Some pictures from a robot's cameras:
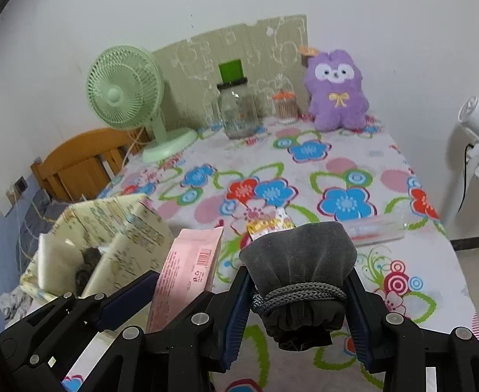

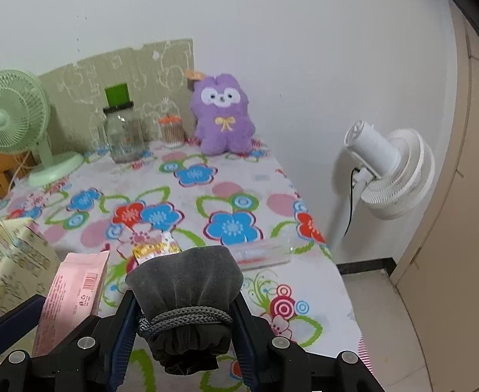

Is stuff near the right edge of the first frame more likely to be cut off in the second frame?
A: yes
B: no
B
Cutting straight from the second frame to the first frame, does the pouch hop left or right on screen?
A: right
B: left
A
